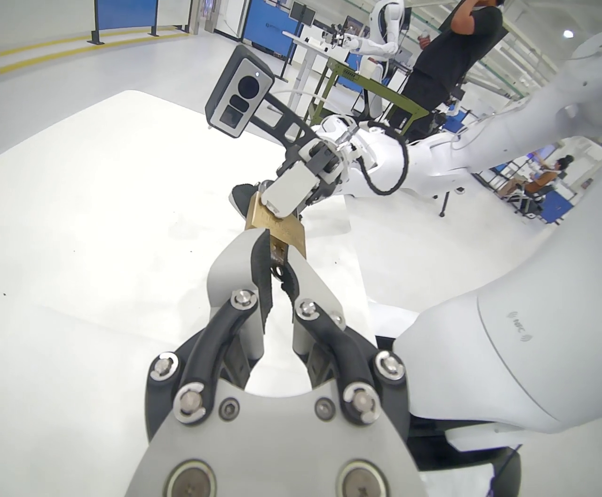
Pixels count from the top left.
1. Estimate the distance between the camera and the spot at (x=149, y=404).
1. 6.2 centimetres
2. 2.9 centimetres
1
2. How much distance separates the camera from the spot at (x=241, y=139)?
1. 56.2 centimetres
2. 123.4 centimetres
1
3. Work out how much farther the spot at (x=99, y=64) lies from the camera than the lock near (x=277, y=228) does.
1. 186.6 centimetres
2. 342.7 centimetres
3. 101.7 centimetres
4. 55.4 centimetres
1
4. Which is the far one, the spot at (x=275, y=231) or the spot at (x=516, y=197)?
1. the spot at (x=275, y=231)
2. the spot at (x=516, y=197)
2
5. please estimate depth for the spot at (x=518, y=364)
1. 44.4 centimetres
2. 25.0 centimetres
2
